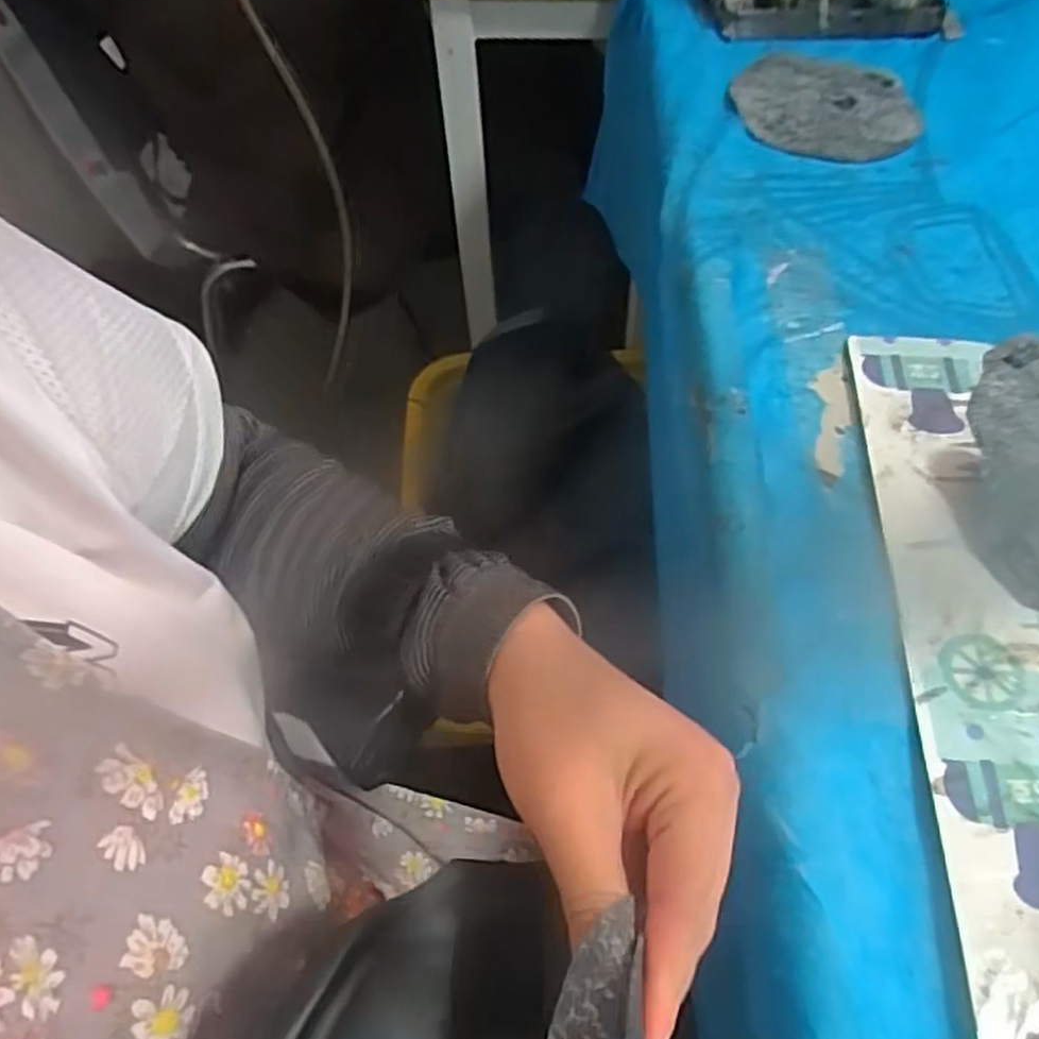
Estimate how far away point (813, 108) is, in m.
0.65
